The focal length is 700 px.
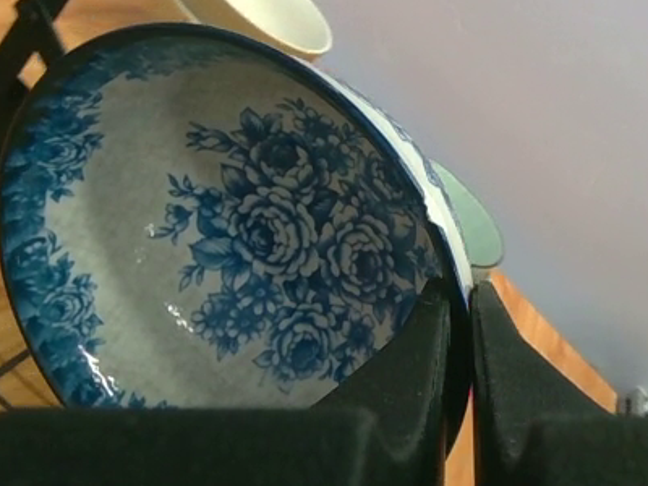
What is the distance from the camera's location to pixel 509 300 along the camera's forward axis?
631 millimetres

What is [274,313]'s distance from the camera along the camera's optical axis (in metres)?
0.196

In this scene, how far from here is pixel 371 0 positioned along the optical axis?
67.4 cm

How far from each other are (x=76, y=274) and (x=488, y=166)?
54.1 centimetres

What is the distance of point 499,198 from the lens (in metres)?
0.684

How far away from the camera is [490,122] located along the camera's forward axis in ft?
2.180

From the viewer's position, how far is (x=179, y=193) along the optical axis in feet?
0.621

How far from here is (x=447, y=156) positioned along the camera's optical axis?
2.268 feet

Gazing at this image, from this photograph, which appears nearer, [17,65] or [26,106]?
[26,106]

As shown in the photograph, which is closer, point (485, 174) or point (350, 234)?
point (350, 234)

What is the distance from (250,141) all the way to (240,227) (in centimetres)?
2.6

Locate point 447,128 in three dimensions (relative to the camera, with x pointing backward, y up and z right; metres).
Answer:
(-0.683, 0.114, 0.123)

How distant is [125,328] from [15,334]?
11.8 cm

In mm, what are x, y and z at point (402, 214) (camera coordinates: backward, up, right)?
(-161, 7, 18)

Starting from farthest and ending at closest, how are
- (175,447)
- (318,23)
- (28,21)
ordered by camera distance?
(318,23) → (28,21) → (175,447)

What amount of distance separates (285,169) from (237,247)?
2.9 cm

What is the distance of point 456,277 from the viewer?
0.417ft

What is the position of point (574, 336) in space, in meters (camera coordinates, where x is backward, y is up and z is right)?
(-0.699, -0.098, 0.259)

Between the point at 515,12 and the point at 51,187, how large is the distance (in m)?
0.542

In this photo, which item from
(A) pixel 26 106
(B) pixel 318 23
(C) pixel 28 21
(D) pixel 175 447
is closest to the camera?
(D) pixel 175 447

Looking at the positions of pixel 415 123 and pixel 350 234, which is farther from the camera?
pixel 415 123

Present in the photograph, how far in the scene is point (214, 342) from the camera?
20.2 cm

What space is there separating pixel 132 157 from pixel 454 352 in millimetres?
110
